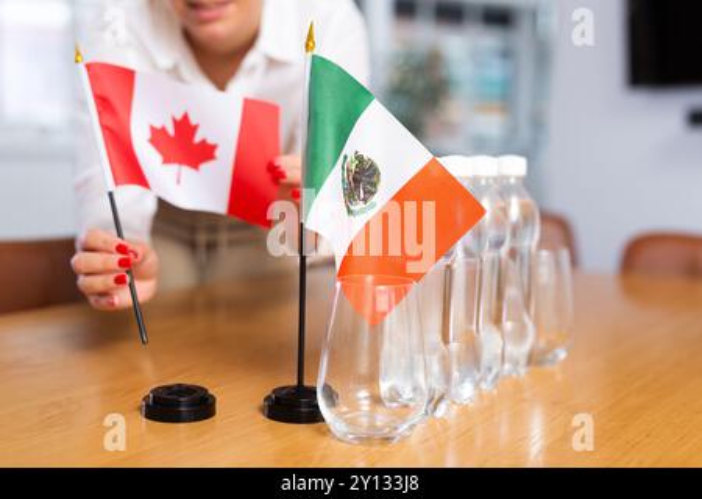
Quick one: depth of the clear plastic water bottle near (485, 256)?
1160 millimetres or so.

the depth at the black flag pole near (298, 392)?
It's roughly 1061 millimetres from the lens.

Measure the mexican flag near (376, 186) to the black flag pole near (298, 392), straight line.
Approximately 180 millimetres.

